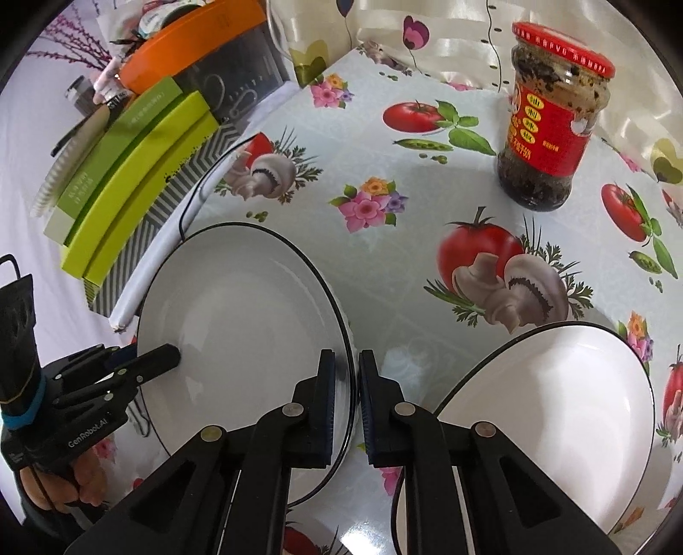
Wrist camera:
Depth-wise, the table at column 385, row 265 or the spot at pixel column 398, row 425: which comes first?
spot at pixel column 398, row 425
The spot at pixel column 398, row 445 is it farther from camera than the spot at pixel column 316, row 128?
No
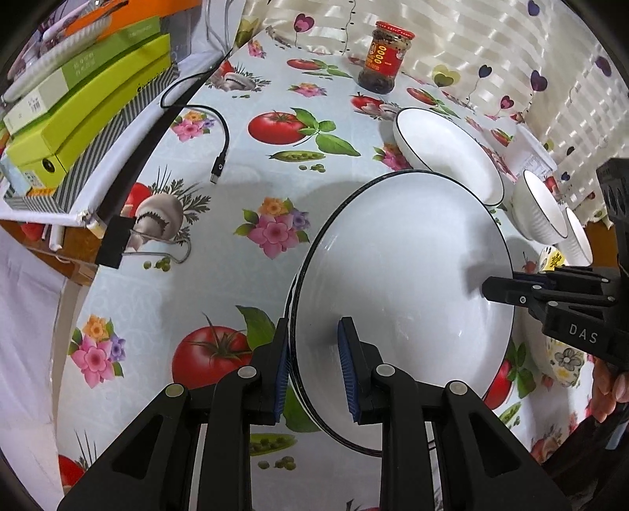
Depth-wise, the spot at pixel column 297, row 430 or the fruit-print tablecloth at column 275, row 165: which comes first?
spot at pixel column 297, row 430
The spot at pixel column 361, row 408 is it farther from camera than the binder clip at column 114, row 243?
No
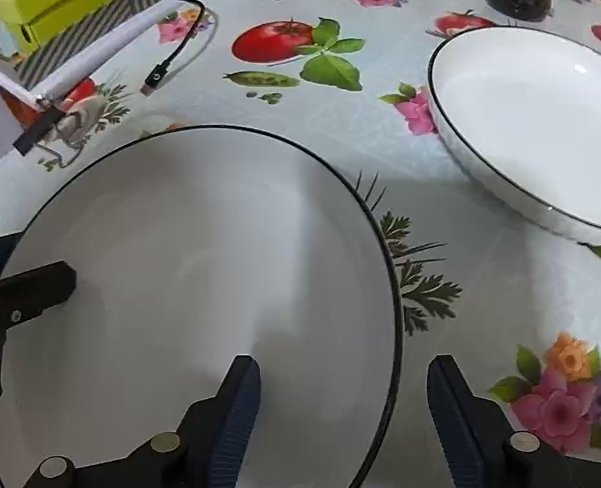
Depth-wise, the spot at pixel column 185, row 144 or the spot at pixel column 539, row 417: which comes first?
spot at pixel column 539, row 417
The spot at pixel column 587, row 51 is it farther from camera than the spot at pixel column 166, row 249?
Yes
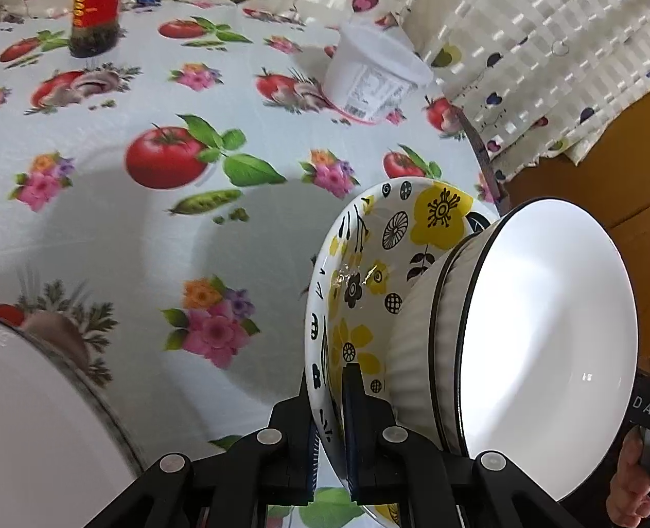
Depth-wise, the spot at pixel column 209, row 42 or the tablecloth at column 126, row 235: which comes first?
tablecloth at column 126, row 235
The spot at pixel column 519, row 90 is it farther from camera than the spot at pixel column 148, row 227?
Yes
